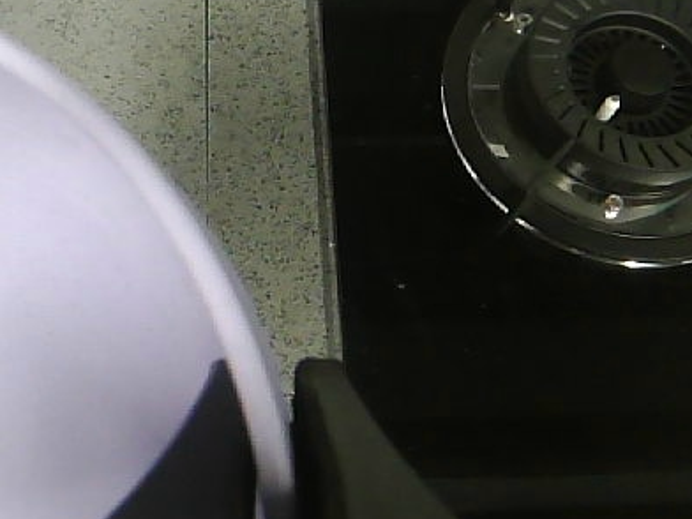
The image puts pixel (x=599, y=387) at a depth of 0.393 meters.
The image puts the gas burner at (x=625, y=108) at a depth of 0.423 meters.
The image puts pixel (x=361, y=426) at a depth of 0.099 meters.
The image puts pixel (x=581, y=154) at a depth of 0.405 meters.
